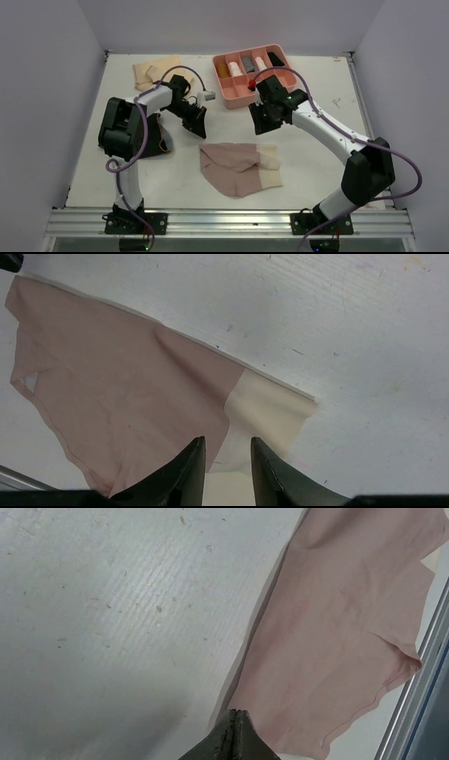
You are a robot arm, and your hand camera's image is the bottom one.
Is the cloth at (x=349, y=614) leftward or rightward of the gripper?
Right

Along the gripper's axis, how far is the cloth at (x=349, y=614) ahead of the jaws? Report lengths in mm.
About 109 mm

